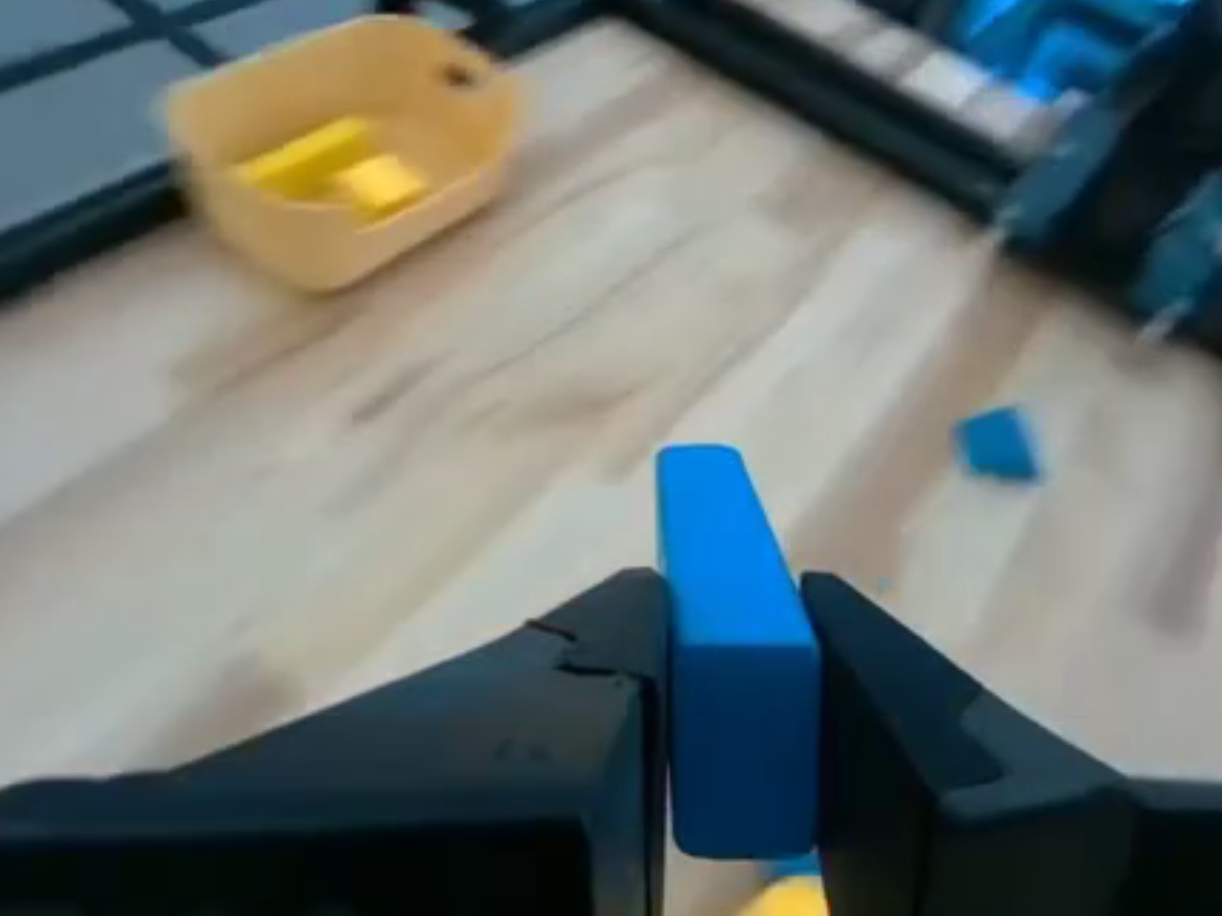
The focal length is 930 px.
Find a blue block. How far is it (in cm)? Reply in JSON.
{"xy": [1000, 453], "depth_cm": 44.8}
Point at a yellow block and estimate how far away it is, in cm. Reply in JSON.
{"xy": [293, 170], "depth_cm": 43.7}
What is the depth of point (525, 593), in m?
0.36
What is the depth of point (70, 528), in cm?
33.6
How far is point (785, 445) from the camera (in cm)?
43.6
